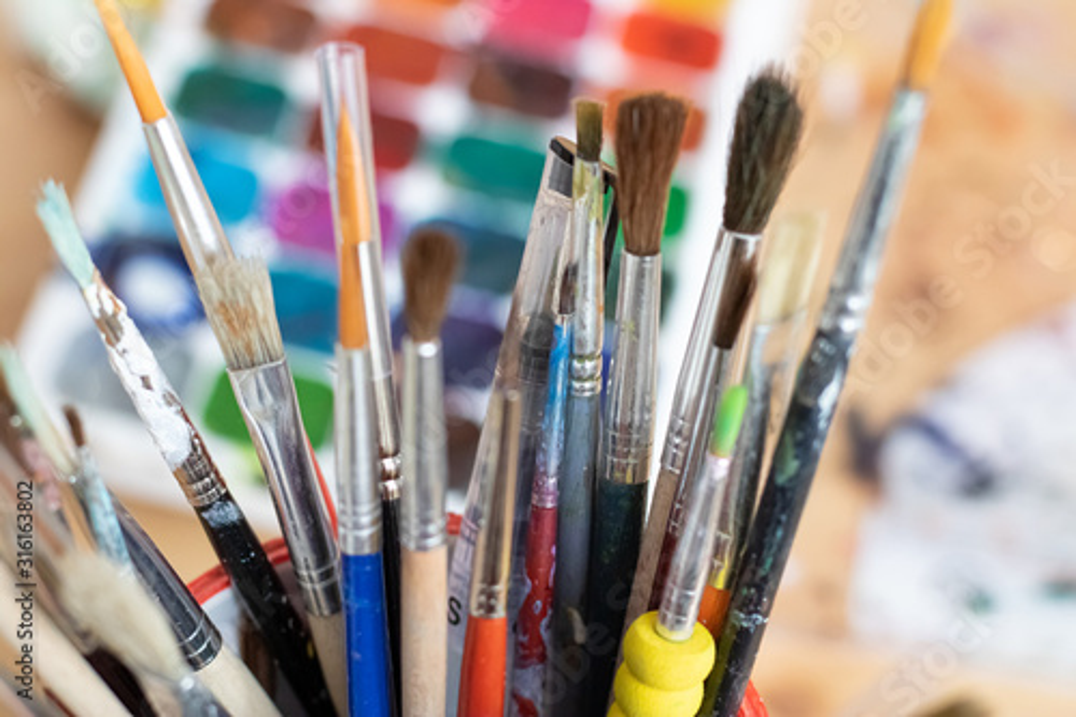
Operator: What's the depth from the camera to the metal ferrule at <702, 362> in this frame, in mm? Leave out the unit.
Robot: 288
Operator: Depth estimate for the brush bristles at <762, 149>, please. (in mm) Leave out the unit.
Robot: 268
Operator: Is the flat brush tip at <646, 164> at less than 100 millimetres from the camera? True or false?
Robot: False.
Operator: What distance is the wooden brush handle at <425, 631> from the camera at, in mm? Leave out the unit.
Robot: 274
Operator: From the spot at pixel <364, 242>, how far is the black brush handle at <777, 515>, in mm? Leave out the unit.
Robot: 77
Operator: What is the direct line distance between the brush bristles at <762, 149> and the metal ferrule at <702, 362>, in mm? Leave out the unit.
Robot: 39
